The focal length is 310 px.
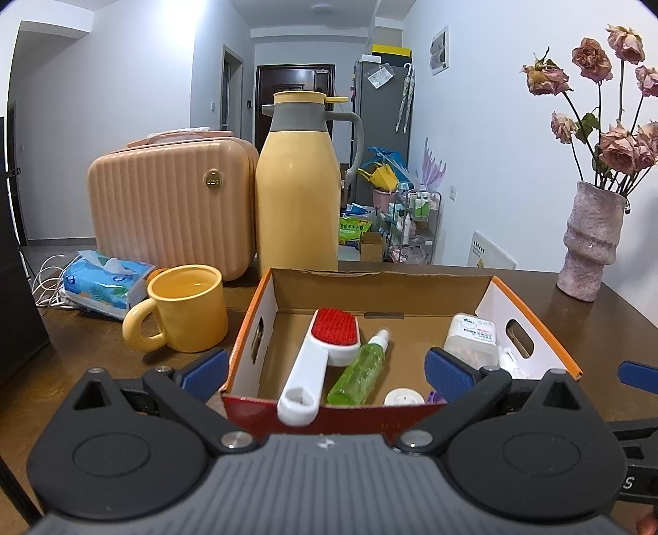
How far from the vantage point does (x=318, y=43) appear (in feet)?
11.82

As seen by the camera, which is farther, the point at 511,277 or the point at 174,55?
the point at 174,55

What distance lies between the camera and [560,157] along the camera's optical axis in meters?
0.78

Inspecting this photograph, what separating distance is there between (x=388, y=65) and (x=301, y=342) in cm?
299.9

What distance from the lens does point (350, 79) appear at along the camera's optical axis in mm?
3859

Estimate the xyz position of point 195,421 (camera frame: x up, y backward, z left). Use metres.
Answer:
(-0.036, -0.064, 0.032)

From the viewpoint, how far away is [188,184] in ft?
1.36

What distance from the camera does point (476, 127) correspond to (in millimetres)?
1393

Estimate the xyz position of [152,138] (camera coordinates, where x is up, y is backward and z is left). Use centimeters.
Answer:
(24.7, -45.1, 31.7)

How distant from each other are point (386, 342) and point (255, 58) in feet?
15.96

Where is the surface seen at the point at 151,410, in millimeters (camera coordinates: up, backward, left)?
(-45, -82, 58)

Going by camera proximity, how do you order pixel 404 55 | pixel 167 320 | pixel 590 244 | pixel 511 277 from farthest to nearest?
1. pixel 404 55
2. pixel 511 277
3. pixel 590 244
4. pixel 167 320

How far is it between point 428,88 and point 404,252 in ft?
4.54

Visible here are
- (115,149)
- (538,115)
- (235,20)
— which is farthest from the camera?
(235,20)

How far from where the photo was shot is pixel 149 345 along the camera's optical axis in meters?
0.32

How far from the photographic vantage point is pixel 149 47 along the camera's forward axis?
1.86 metres

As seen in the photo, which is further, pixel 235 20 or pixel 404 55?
pixel 235 20

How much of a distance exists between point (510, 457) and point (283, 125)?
0.46m

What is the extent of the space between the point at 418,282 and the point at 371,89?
2793 mm

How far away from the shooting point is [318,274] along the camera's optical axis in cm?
40.7

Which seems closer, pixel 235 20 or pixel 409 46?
pixel 409 46

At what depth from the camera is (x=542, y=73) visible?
27.6 cm

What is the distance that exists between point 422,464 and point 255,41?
5.11 metres
